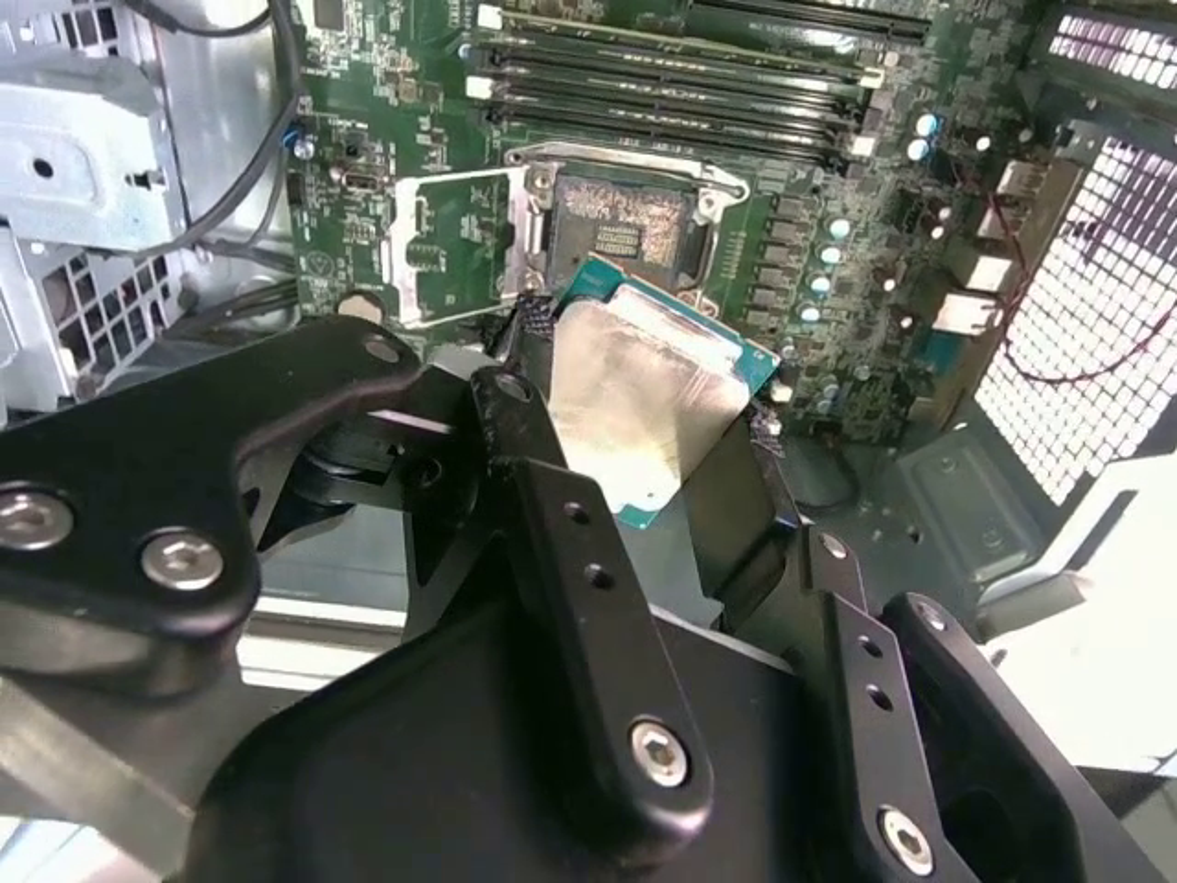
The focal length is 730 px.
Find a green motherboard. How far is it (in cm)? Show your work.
Location: (762, 155)
Opposite edges: (293, 221), (973, 221)
Size in pixels = 973 - 293 = 680 px
Physical size: about 29.1 cm
Distance = focal length * physical size / size in pixels = 730 * 29.1 / 680 = 31.2 cm
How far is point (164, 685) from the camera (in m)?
0.060
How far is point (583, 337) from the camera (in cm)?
13.6
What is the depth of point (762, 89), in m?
0.280
